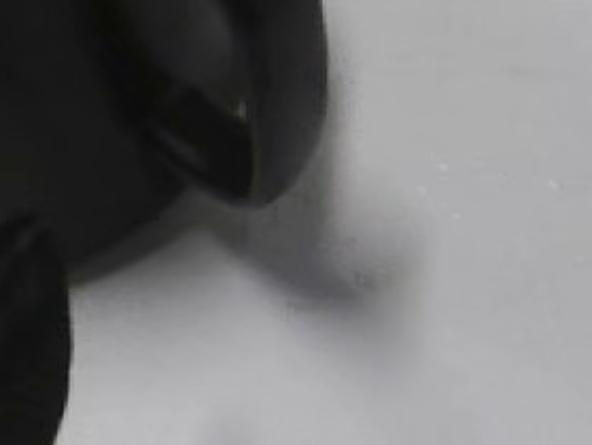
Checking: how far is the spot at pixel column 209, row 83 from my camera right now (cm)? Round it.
16 centimeters

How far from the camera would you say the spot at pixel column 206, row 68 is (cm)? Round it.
15 centimeters

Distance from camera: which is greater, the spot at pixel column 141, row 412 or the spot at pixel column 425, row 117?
the spot at pixel column 425, row 117

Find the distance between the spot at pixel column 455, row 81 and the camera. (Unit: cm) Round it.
20 centimeters

